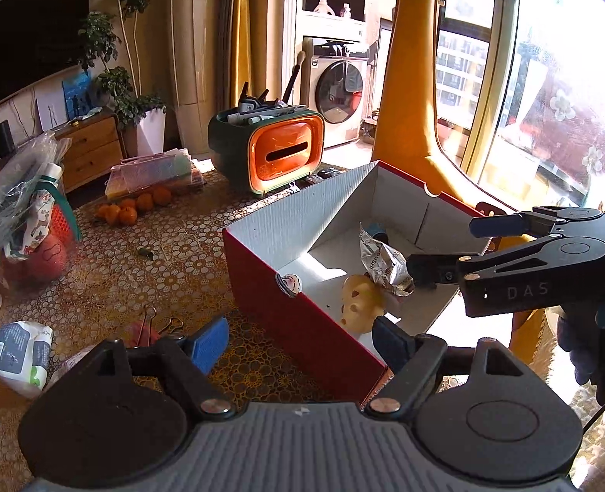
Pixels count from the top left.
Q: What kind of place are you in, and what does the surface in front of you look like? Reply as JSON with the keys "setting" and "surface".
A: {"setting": "a sunlit room in a home", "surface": "a table with a brown floral pattern"}
Q: Tell me which of the point seen at x=146, y=334 and the red cardboard box seen at x=300, y=315 is more distant from the lens. Tell me briefly.
A: the point seen at x=146, y=334
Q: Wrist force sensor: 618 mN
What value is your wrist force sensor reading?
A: My wrist force sensor reads 618 mN.
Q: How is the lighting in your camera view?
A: Strong sunlight comes in from the right, leaving the window area overexposed and casting hard shadows.
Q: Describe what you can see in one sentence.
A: An open red box with a white inside, holding a crumpled silvery item and a few other small things, sits on a patterned tabletop among oranges, bags and a green-and-orange container, with black gripper jaws in the foreground and another gripper at the right.
